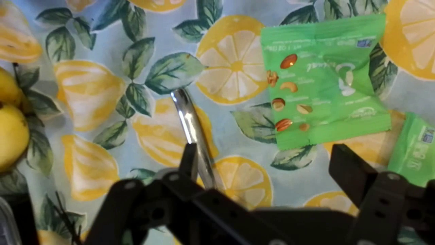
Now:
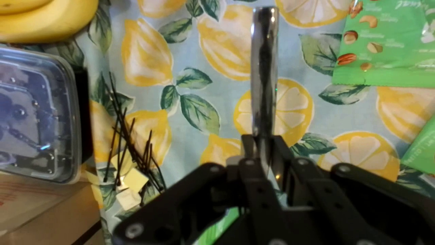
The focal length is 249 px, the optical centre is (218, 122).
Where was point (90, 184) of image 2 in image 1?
out of view
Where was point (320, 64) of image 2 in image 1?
[261, 134]
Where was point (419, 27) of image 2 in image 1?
[335, 83]
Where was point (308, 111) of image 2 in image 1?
[266, 184]
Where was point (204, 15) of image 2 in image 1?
[137, 114]
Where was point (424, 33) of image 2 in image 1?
[342, 87]
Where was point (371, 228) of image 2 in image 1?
on the gripper
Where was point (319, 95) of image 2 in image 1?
[271, 165]
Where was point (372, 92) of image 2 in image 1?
[321, 150]
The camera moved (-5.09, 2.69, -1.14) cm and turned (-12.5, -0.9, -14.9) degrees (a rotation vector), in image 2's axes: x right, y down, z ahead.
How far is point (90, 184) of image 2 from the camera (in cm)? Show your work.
In image 1: out of view, so can't triangulate
Depth ≈ 33.7 cm
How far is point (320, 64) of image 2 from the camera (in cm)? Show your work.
In image 1: (261, 134)
Lens distortion: small
Corrected for the turn = (261, 134) rotated by (12.5, 0.9, 14.9) degrees = (268, 91)
Disparity in x = 268 − 320 = -52 px
Pixels from centre = 268 − 218 = 50 px
Depth = (focal length × move right − pixels from centre × move ahead) / disparity = (249 × (-5.09) − 50 × (-1.14)) / (-52) = (-1267.41 − (-57)) / (-52) = -1210.41 / (-52) = 23.3 cm
